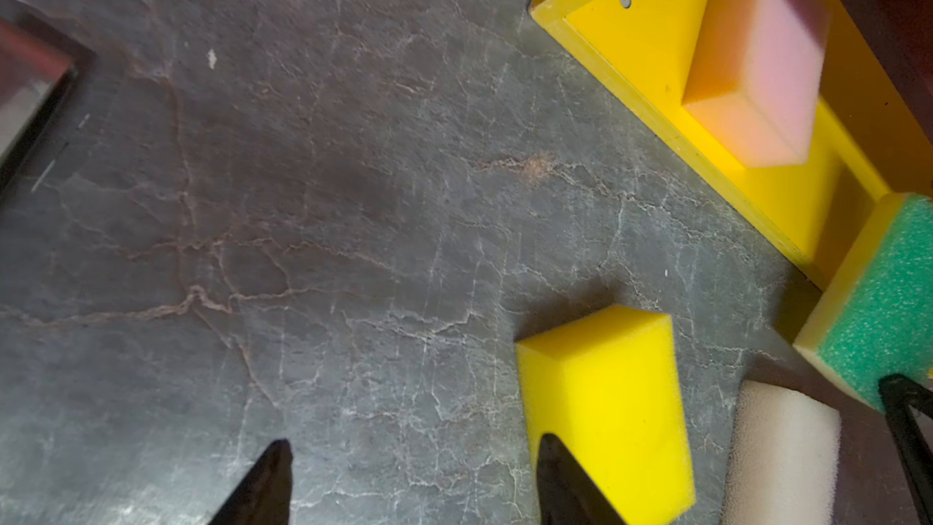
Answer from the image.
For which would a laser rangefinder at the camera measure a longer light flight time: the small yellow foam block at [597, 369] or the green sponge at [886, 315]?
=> the green sponge
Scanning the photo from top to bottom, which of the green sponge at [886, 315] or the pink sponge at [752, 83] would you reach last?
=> the green sponge
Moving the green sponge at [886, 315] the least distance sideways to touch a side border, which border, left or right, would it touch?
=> right
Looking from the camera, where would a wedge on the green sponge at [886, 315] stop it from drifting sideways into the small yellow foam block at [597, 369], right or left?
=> left
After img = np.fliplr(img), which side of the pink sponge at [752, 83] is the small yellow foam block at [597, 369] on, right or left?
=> right
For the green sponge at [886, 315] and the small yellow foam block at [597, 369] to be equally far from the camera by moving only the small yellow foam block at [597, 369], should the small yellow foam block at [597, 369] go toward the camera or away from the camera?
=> away from the camera
